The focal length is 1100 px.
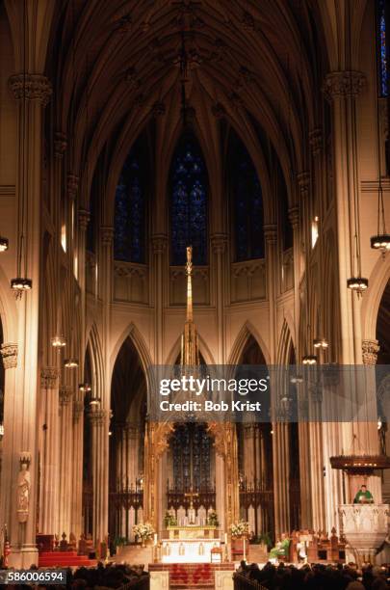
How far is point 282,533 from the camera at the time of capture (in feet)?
148

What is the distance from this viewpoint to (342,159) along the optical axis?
32875 mm

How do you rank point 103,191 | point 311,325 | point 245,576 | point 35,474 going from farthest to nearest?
point 103,191
point 311,325
point 35,474
point 245,576

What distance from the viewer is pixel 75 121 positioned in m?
44.4

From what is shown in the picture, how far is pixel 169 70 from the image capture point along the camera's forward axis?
1943 inches

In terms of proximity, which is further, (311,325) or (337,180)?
(311,325)

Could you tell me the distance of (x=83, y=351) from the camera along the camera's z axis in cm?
4488

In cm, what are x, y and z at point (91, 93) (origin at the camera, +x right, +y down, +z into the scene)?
(-421, -813, 4466)

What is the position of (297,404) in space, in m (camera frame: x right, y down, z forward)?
(4.43, 4.74, 47.84)

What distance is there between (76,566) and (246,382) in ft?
70.6

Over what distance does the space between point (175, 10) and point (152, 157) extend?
8.61 m

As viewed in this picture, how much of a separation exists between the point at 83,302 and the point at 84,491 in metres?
8.48

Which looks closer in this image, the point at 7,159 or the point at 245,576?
the point at 245,576

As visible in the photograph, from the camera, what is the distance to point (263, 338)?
161 feet

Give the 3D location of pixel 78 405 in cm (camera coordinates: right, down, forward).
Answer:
(-464, 439, 4394)

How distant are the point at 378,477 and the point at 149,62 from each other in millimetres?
24016

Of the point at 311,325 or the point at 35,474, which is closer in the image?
the point at 35,474

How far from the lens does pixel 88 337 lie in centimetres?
4691

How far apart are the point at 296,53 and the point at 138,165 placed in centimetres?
1321

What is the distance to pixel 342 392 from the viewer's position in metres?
32.3

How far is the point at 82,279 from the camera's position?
4534 cm

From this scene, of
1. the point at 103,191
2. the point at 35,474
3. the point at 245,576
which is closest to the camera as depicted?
the point at 245,576

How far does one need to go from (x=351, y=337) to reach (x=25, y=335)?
9394 millimetres
